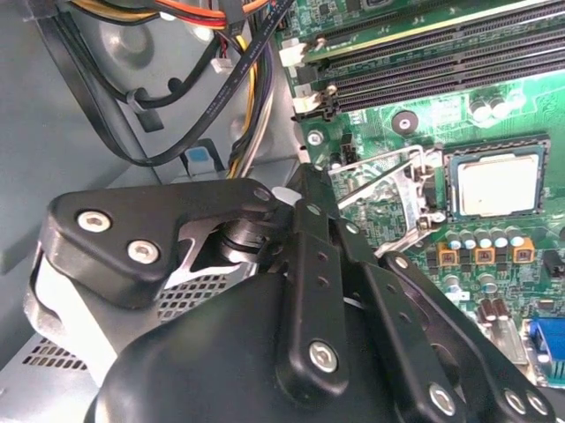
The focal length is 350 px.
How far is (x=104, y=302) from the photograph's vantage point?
71 mm

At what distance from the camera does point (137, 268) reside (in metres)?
0.069

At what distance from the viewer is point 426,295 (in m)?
0.105

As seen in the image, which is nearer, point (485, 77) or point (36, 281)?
point (36, 281)

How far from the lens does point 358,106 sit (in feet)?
0.521

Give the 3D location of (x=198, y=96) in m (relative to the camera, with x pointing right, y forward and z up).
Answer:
(-0.047, 0.194, 0.063)

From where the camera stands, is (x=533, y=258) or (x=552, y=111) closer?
(x=552, y=111)

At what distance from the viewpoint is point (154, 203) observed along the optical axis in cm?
8.8

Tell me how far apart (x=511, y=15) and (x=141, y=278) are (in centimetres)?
15.1

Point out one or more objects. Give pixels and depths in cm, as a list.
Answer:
- cpu [496, 182]: 16.4 cm
- green motherboard [494, 106]: 14.5 cm

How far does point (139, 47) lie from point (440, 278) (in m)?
0.220

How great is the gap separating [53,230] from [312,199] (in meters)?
0.084

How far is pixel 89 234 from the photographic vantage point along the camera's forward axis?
0.070 metres

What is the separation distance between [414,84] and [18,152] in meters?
0.174

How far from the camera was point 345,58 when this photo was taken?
14.9 cm

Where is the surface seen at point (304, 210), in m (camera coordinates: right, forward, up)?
(0.008, 0.120, 0.000)

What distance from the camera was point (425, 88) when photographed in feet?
0.487

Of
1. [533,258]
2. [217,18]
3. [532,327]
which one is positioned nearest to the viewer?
[217,18]
